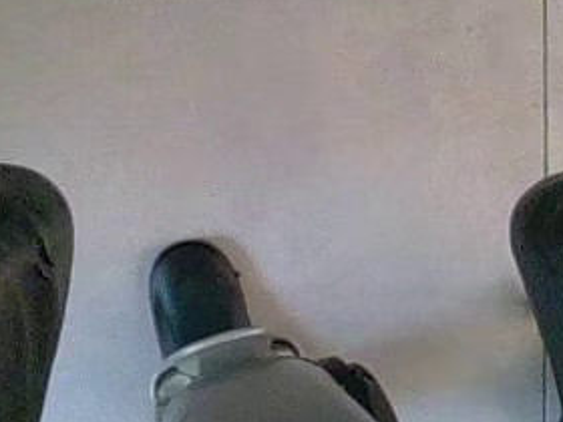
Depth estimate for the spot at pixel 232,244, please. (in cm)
65.5cm, roughly.
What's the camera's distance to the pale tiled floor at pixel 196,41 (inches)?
25.4in or so.
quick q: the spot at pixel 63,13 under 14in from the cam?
no
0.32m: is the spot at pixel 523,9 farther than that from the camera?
yes
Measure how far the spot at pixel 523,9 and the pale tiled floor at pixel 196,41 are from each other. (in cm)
Roughly 26.6cm in a straight line.
